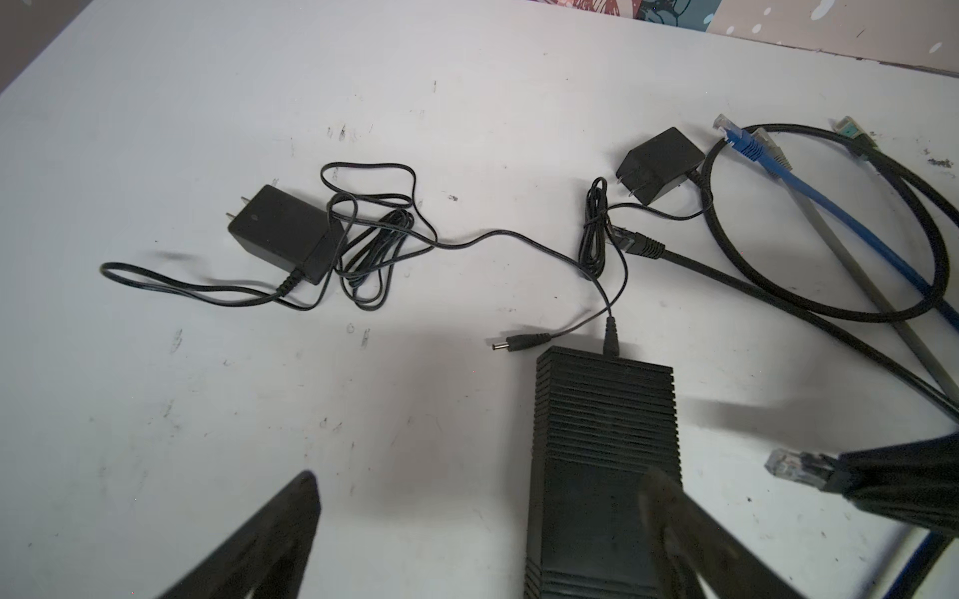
Please indicate whether the robot's gripper is to the left or right of the plug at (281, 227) in the image.
Answer:
right
How far should the power adapter at (604, 421) move left/right, up/down and forward/back, in the camera's frame, to reach where the plug at (281, 227) is? Answer in inches.
Answer:
6.7 to the left, 3.6 up, 1.0 forward
